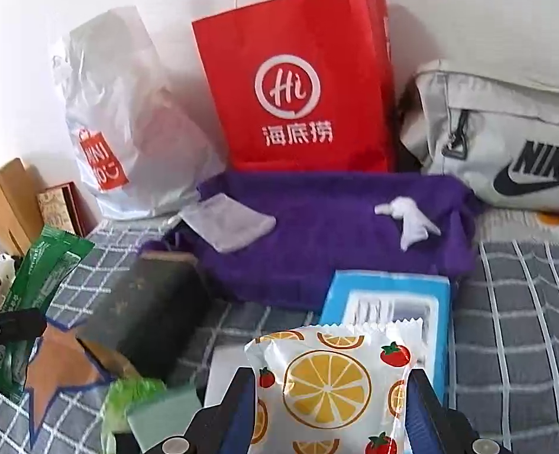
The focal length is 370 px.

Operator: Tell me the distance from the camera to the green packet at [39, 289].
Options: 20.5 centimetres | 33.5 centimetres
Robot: 20.5 centimetres
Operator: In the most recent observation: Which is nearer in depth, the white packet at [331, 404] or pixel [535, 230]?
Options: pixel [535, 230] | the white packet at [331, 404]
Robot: the white packet at [331, 404]
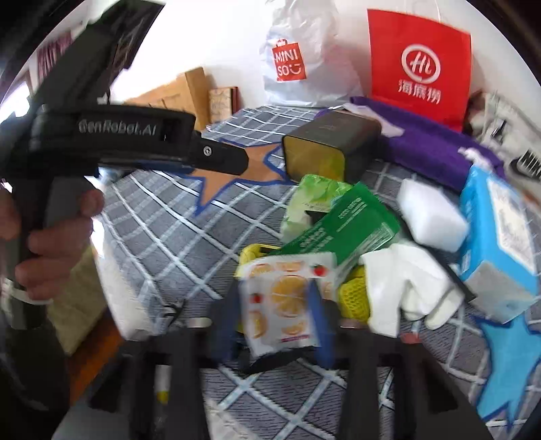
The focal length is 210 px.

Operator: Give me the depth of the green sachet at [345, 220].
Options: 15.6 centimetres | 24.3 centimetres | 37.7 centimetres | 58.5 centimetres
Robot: 15.6 centimetres
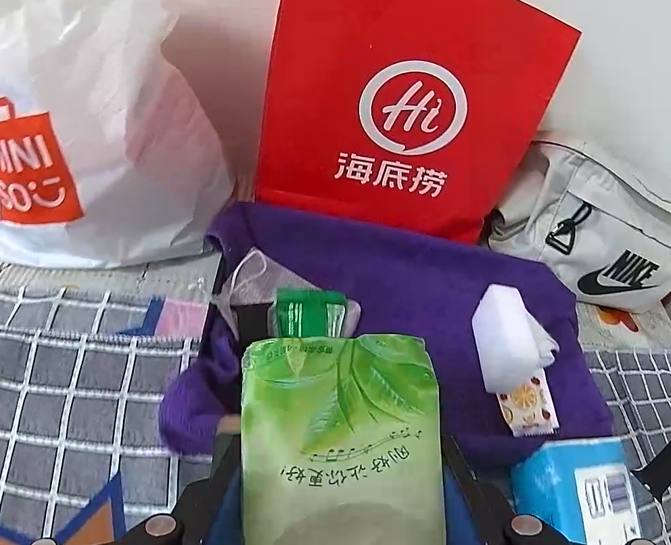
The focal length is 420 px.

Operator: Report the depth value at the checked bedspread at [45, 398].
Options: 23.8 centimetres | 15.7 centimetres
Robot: 23.8 centimetres
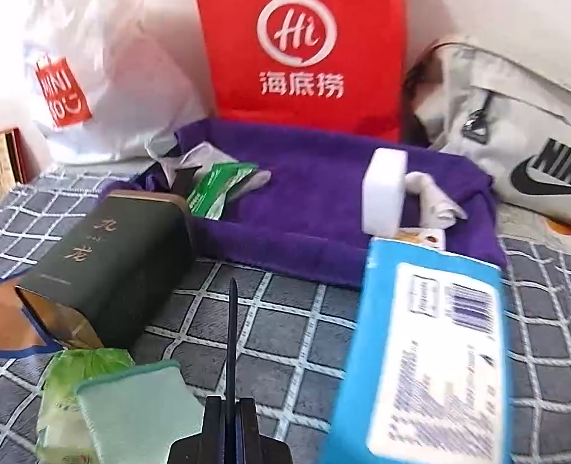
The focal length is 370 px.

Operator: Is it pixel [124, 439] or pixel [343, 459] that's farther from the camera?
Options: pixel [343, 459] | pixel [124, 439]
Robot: pixel [124, 439]
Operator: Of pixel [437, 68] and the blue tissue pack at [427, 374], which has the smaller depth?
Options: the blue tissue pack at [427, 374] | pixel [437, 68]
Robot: the blue tissue pack at [427, 374]
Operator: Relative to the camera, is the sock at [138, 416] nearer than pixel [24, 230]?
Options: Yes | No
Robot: Yes
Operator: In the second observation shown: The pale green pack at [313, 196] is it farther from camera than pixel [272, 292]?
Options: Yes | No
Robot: Yes
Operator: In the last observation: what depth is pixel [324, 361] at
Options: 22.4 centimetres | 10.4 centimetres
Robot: 22.4 centimetres
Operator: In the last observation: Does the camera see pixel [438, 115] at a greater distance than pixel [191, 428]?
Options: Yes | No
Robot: Yes
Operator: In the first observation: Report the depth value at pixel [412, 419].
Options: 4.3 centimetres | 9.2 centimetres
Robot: 9.2 centimetres
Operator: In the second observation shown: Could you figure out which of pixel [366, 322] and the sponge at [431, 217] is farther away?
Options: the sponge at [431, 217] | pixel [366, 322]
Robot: the sponge at [431, 217]
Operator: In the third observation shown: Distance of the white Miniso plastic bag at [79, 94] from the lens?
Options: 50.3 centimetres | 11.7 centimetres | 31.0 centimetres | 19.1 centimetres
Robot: 19.1 centimetres
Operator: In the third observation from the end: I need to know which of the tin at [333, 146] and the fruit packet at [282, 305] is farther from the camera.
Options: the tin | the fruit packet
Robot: the tin
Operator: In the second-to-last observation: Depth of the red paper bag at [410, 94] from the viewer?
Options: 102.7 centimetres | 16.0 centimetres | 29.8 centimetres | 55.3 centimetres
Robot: 29.8 centimetres
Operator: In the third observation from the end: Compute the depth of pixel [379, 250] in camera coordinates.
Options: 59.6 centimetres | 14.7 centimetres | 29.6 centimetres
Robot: 14.7 centimetres
